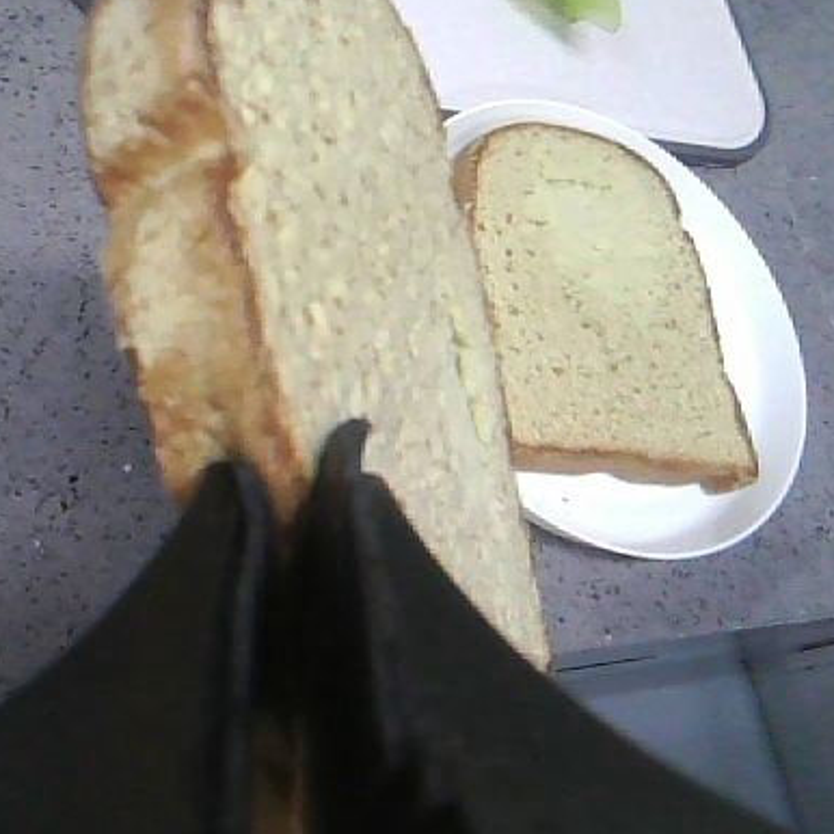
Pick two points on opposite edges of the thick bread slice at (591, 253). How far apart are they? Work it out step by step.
True size ≈ 13.8 cm
Endpoints: (565, 128), (640, 481)
Size in pixels = √((640 − 565)² + (481 − 128)²) = 361 px
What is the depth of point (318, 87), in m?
0.136
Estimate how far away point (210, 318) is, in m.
0.118
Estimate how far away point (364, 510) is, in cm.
10.6
